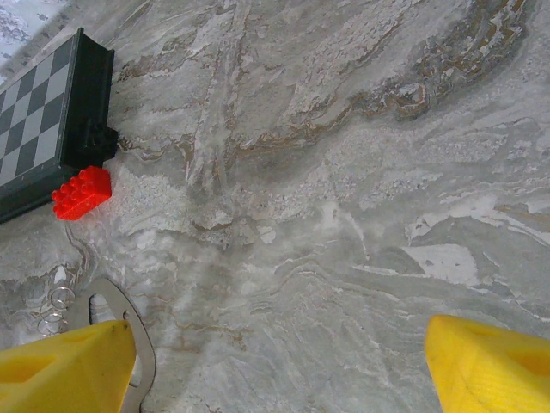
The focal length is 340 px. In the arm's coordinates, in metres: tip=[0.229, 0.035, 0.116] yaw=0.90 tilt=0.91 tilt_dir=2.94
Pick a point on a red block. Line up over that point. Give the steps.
Red block: at (81, 191)
Spot straight below the gripper: (380, 328)
Gap right in the image ≈ -0.268 m
Gap up in the image ≈ 0.130 m
Image right, in the arm's axes = (cos(yaw), sin(yaw)) = (cos(0.90), sin(0.90)) = (0.622, 0.783)
Image up, in the arm's axes = (-sin(yaw), cos(yaw)) = (-0.783, 0.622)
Move = gap right × image right + gap up × image up = -0.268 × (0.622, 0.783) + 0.130 × (-0.783, 0.622) = (-0.268, -0.129) m
New position = tip + move = (0.229, 0.035) + (-0.268, -0.129) = (-0.039, -0.094) m
Length of the move = √((-0.268)² + (-0.129)²) = 0.297 m
Lined up already (within 0.02 m)? 0.297 ≥ 0.02, so no
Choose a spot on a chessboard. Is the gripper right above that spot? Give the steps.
Chessboard: at (39, 120)
Spot straight below the gripper: (380, 328)
Gap right in the image ≈ -0.345 m
Gap up in the image ≈ 0.228 m
Image right, in the arm's axes = (cos(yaw), sin(yaw)) = (cos(0.90), sin(0.90)) = (0.622, 0.783)
Image up, in the arm's axes = (-sin(yaw), cos(yaw)) = (-0.783, 0.622)
Move = gap right × image right + gap up × image up = -0.345 × (0.622, 0.783) + 0.228 × (-0.783, 0.622) = (-0.393, -0.128) m
New position = tip + move = (0.229, 0.035) + (-0.393, -0.128) = (-0.164, -0.093) m
Length of the move = √((-0.393)² + (-0.128)²) = 0.413 m
Lined up (within 0.02 m)? 0.413 ≥ 0.02, so no
